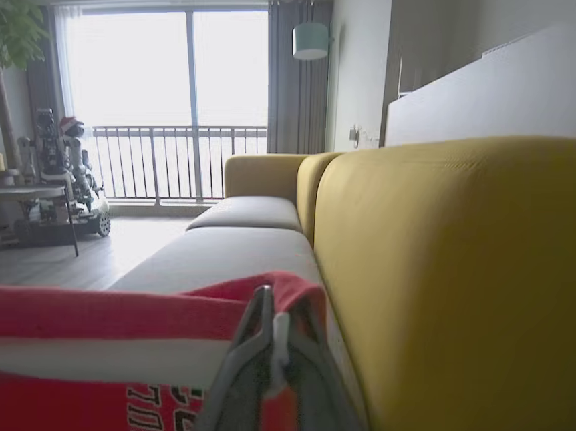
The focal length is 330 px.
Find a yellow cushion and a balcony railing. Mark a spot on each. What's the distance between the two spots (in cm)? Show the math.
Yellow cushion: at (506, 245), depth ≈ 30.0 cm
Balcony railing: at (156, 164), depth ≈ 340.5 cm
Offset across the image ≈ 160.5 cm
Depth offset = 340.5 - 30.0 = 310.5 cm
Distance = √(offset across the image² + depth offset²) = √(160.5² + 310.5²) = 349.5 cm
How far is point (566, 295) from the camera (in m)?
0.292
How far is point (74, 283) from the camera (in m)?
1.725
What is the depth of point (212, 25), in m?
3.062
